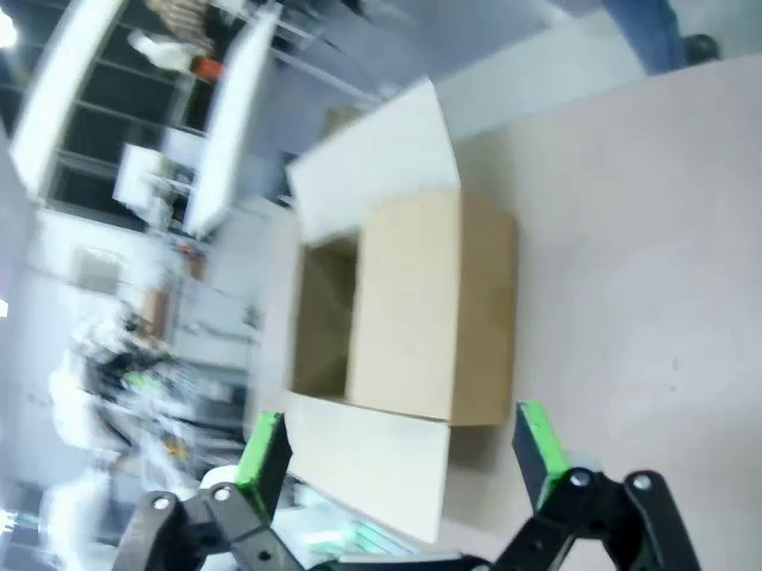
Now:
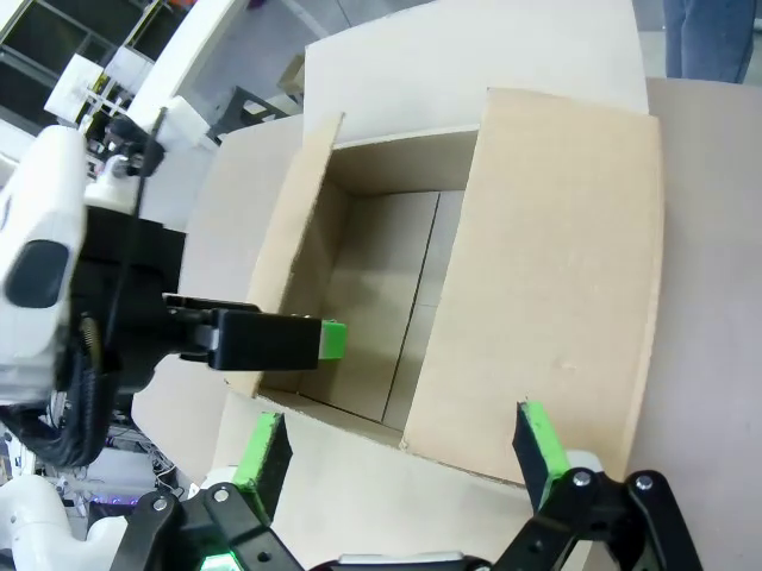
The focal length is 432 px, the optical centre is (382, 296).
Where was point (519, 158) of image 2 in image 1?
[383, 239]
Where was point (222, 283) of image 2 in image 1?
[284, 329]
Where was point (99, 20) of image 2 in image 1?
[145, 107]
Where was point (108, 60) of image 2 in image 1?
[165, 144]
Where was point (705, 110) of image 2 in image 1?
[547, 139]
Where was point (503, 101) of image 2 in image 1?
[374, 204]
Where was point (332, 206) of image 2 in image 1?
[334, 268]
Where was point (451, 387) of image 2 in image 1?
[360, 368]
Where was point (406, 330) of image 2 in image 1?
hidden
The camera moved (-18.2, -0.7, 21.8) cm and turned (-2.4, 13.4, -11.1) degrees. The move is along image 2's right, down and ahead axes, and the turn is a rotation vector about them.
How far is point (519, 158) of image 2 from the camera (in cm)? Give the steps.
Match in image 1: (383, 239)
Lens distortion: too large to triangulate
Depth ≈ 25.1 cm
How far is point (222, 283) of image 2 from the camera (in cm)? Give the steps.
Match in image 1: (284, 329)
Lens distortion: too large to triangulate
Depth ≈ 63.3 cm
